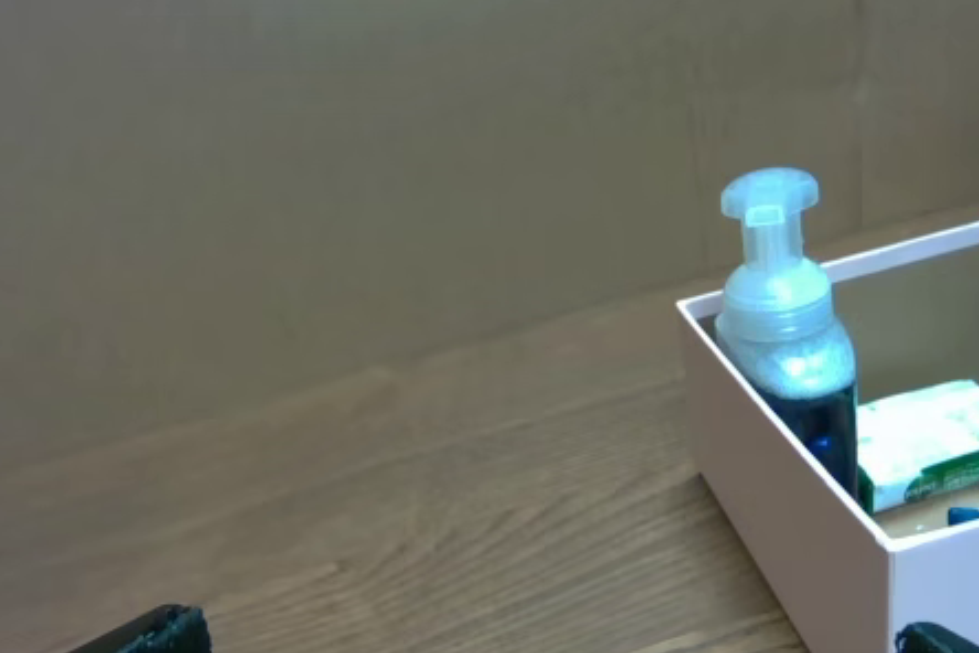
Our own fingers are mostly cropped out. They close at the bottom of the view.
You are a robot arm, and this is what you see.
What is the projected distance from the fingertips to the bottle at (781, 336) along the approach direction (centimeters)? 18.9 cm.
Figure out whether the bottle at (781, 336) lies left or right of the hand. Easy: right.
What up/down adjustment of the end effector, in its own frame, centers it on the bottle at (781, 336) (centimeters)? Go 2.9 cm down.
